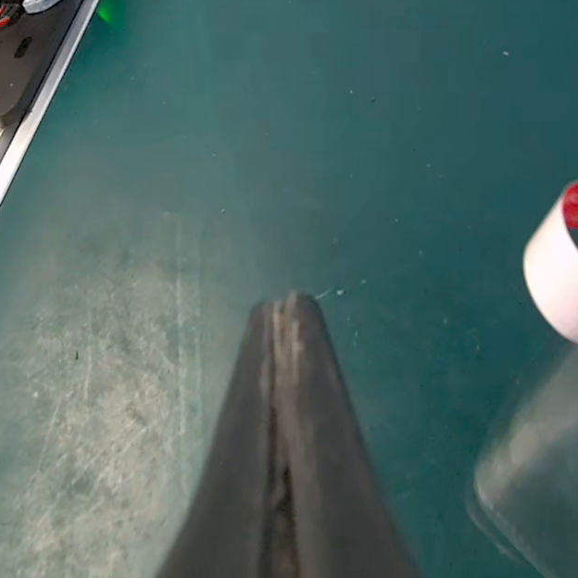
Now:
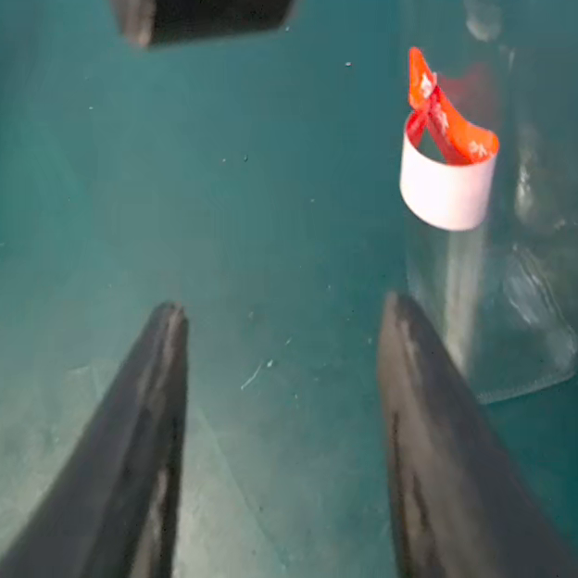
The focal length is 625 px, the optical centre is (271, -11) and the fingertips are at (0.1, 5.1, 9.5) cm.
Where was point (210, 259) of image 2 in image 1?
[309, 175]
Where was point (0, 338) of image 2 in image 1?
[107, 154]
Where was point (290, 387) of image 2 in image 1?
[352, 323]
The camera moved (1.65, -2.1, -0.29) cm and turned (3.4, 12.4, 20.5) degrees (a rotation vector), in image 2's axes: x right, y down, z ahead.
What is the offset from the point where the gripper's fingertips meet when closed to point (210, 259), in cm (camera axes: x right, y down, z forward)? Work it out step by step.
Match in image 1: (309, 175)
Lens distortion: small, but non-square pixels can throw off triangulation
Estimated depth ≈ 30.2 cm
Right of the camera ≈ -2.9 cm
Down from the camera ≈ 12.2 cm
Offset = (right, down, depth) - fingertips = (-2.9, 12.2, 30.2) - (0.1, 5.1, 9.5) = (-3.0, 7.1, 20.7) cm
Between the fingers? no
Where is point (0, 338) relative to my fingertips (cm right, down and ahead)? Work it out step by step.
Match in image 1: (107, 154)
Lens distortion: small, but non-square pixels can throw off triangulation
Estimated depth ≈ 30.0 cm
Right of the camera ≈ -13.1 cm
Down from the camera ≈ 15.7 cm
Offset = (right, down, depth) - fingertips = (-13.1, 15.7, 30.0) - (0.1, 5.1, 9.5) = (-13.2, 10.6, 20.5) cm
Between the fingers? no
